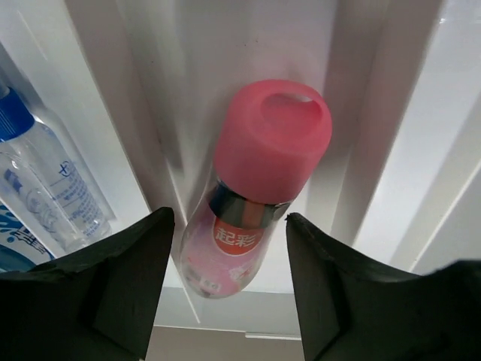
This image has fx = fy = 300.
How much do the fingers need to go left or right to get in line with the pink stubby cylinder at pixel (x=273, y=143) (inches)? Return JSON. Count right as positive.
=> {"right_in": 0.7}
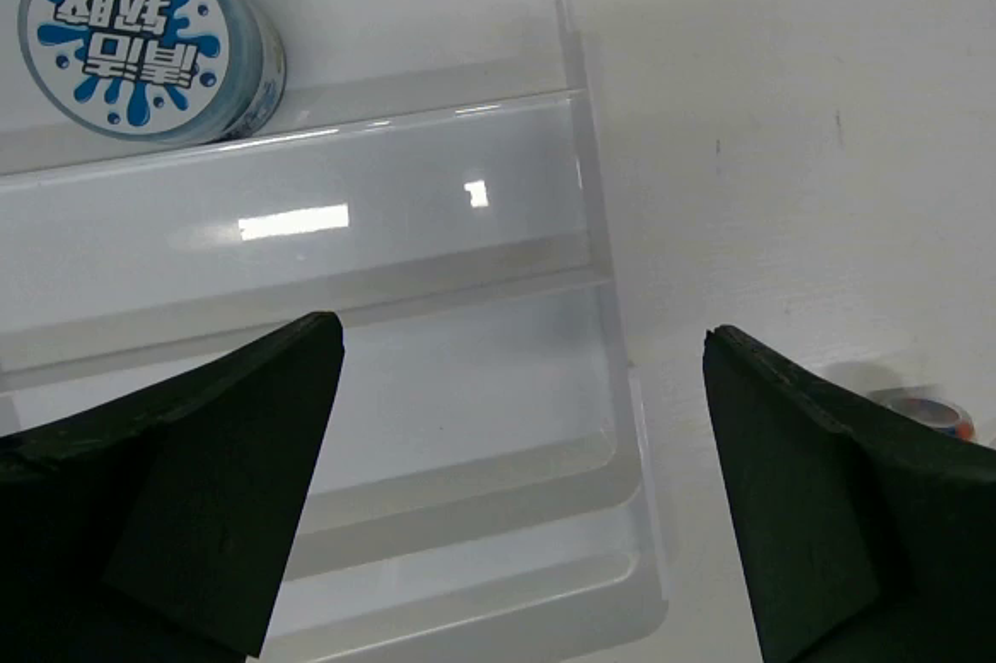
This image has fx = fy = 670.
How much do the fingers need to go left or right to get in line with the white tray at pixel (x=415, y=195) (inches)? Return JSON. Count right as positive.
=> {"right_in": -2.1}
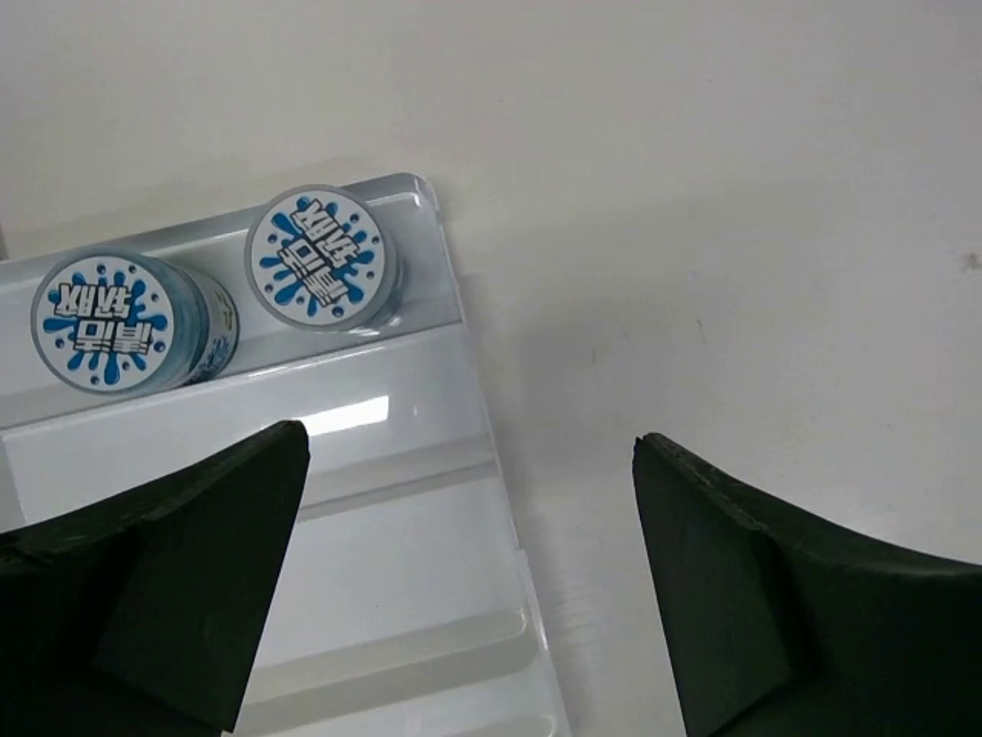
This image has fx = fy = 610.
How much do the fingers need to go left or right to get in line with the white ridged tray at pixel (x=404, y=628) (inches)? Return JSON. Positive means right.
=> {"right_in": -1.7}
